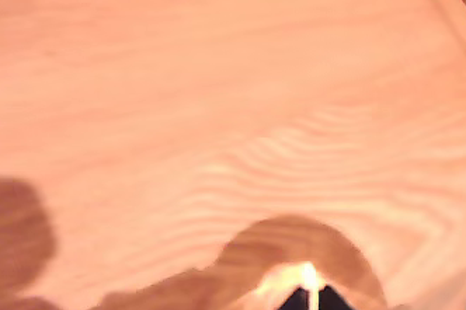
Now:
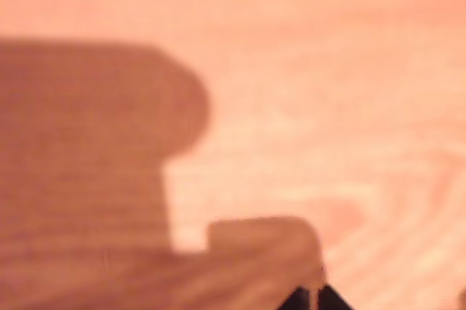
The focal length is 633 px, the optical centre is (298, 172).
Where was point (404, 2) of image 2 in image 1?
[136, 141]
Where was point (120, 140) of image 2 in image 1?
out of view
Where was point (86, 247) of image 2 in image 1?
out of view
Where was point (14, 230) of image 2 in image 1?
out of view
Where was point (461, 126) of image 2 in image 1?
[210, 250]
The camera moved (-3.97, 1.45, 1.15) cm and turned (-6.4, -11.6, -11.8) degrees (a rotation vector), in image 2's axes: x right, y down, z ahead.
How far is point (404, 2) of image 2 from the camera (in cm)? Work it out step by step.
Match in image 1: (136, 141)
Lens distortion: small
With the camera's turn undone = (136, 141) rotated by (6.4, 11.6, 11.8) degrees = (282, 53)
Shift in x = 282 - 404 = -122 px
Pixels from centre = 282 - 298 = -16 px
Depth = (focal length * move right - pixels from centre * move ahead) / shift = (633 * (-3.97) - (-16) * 1.15) / (-122) = (-2513.01 - (-18.4)) / (-122) = -2494.61 / (-122) = 20.4 cm
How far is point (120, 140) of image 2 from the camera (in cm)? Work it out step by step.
Match in image 1: out of view, so can't triangulate
Estimated depth ~ 16.7 cm
